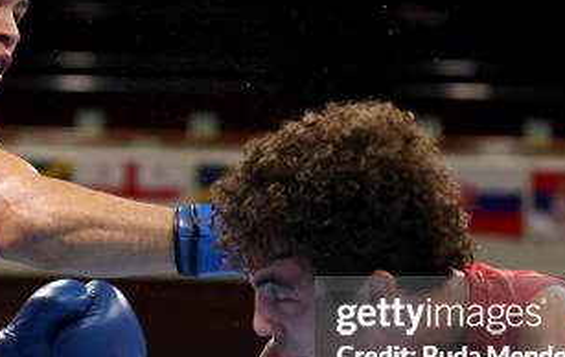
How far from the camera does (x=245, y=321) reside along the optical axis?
5053 mm

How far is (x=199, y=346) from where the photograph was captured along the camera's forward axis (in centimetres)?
448

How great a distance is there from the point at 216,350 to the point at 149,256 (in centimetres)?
288

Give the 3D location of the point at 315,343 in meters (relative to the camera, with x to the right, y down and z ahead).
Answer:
(0.05, 0.23, 1.83)

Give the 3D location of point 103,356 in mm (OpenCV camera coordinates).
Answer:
(-322, 321, 2350)

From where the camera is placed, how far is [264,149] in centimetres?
187

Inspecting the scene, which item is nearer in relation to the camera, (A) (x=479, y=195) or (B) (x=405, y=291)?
(B) (x=405, y=291)

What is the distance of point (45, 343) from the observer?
2387 millimetres

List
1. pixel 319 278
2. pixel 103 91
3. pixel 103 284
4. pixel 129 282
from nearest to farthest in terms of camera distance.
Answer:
pixel 319 278 → pixel 103 284 → pixel 129 282 → pixel 103 91

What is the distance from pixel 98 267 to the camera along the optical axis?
6.01 feet

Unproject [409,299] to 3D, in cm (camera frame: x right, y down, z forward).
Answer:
(18, 17, 185)

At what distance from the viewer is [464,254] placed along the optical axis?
192 centimetres

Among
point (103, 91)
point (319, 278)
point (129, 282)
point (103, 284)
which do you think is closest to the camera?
point (319, 278)

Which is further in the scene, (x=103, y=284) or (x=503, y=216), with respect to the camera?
(x=503, y=216)

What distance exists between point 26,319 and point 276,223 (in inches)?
30.8

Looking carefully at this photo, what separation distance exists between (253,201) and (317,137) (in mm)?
128

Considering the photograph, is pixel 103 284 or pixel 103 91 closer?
pixel 103 284

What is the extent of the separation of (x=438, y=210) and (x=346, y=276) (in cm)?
16

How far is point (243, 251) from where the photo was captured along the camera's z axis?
1.84 metres

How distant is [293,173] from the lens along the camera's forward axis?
1827 mm

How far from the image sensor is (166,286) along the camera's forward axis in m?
5.45

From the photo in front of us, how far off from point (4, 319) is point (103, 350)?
1.93 m

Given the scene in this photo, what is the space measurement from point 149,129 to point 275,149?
430 centimetres
